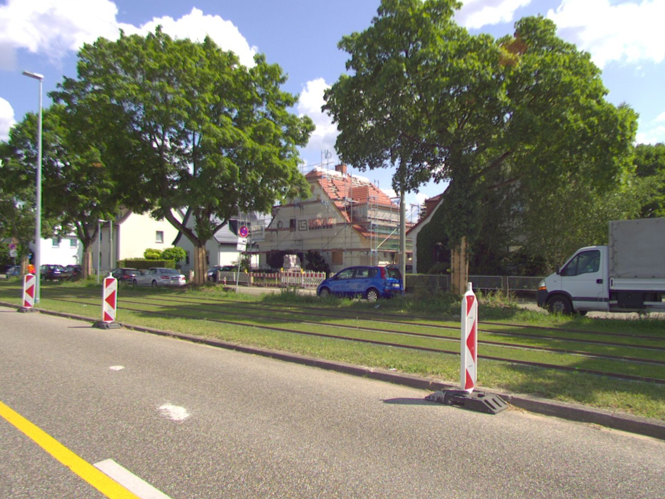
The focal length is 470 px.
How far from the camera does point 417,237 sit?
3339 cm

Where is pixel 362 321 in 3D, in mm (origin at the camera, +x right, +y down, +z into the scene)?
(849, 1947, 13272)

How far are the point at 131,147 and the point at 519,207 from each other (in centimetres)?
1999

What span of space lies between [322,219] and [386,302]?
22.7 m

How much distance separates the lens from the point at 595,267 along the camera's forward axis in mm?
13213

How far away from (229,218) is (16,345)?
66.6ft

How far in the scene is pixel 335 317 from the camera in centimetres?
1404

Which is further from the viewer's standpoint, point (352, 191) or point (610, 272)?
point (352, 191)

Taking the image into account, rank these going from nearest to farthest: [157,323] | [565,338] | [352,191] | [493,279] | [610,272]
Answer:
1. [565,338]
2. [157,323]
3. [610,272]
4. [493,279]
5. [352,191]

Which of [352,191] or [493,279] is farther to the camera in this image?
[352,191]

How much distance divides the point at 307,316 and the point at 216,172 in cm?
1424

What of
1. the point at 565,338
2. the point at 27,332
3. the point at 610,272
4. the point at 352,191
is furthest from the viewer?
the point at 352,191

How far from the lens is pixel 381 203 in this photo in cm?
4081

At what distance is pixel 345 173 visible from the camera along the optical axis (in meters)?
37.1

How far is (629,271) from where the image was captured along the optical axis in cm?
1265

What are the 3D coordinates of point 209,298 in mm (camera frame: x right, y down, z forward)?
(-5903, 2294, 22968)

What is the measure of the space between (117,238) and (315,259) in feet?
114

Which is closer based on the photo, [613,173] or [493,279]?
[613,173]

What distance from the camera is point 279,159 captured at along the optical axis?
2925 cm

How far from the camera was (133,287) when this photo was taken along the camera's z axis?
2943 centimetres

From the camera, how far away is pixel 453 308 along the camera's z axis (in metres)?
14.6

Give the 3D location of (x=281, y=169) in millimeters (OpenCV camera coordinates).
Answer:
(-2679, -4120, 25205)

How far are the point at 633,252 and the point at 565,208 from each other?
1007 centimetres
